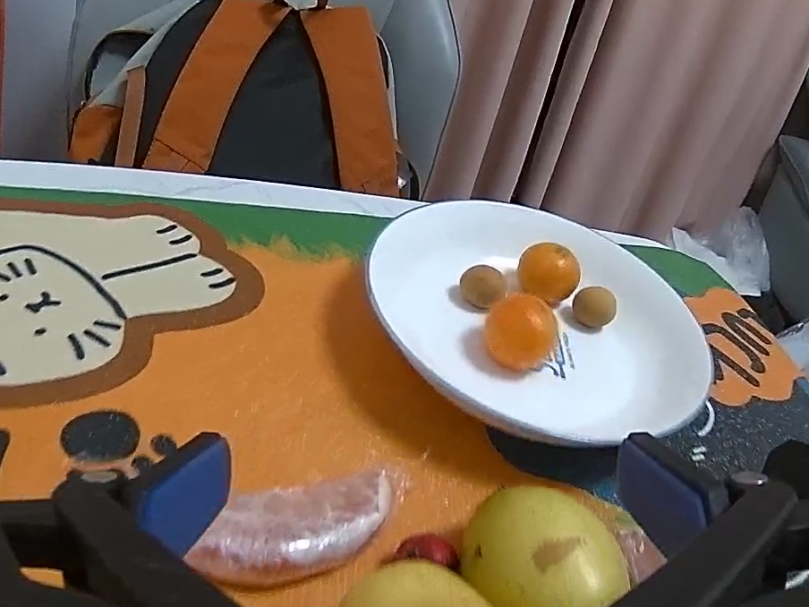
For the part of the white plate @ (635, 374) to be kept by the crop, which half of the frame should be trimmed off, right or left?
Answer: left
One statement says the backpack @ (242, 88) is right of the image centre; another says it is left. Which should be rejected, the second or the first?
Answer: the first
